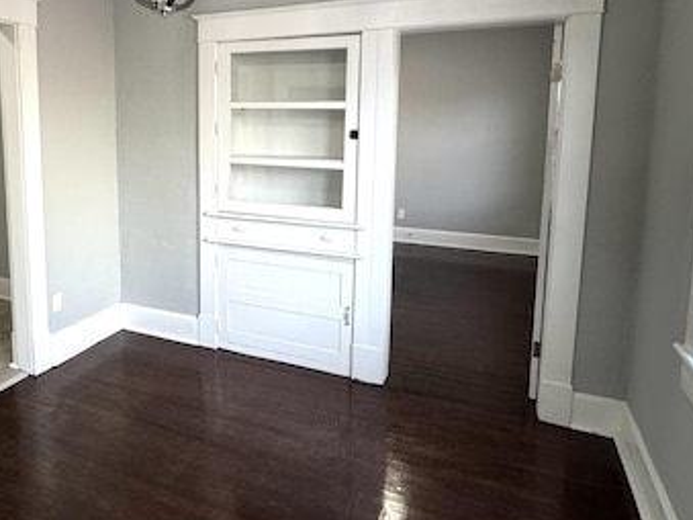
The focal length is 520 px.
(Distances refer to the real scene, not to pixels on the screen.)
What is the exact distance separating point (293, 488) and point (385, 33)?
2.32 metres

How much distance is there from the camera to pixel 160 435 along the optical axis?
2.63m

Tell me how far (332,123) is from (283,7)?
772mm

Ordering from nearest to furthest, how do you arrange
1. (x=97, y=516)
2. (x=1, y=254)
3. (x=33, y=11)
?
(x=97, y=516), (x=33, y=11), (x=1, y=254)

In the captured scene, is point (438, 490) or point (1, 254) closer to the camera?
point (438, 490)

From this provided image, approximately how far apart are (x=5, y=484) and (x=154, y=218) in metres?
1.85

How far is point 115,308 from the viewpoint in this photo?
3.68m

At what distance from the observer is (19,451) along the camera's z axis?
2383 millimetres

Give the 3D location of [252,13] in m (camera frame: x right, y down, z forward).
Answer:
(-0.58, -1.52, 2.94)

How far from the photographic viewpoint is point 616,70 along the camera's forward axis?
2651 millimetres

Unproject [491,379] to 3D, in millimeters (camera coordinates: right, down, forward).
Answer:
(819, 682, 3554)

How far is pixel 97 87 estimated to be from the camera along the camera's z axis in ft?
10.3

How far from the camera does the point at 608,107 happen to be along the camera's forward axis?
8.87ft

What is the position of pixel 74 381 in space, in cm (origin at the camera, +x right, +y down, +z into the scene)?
(-166, 73, 301)

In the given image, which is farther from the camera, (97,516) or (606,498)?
(606,498)

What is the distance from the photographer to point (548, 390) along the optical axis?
3103mm

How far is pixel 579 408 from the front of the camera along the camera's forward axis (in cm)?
309

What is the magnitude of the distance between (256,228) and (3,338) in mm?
1998

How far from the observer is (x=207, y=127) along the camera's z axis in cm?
319

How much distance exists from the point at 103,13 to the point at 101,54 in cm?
28

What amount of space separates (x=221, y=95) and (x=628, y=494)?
9.34ft

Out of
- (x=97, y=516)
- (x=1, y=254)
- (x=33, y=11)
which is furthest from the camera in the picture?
(x=1, y=254)
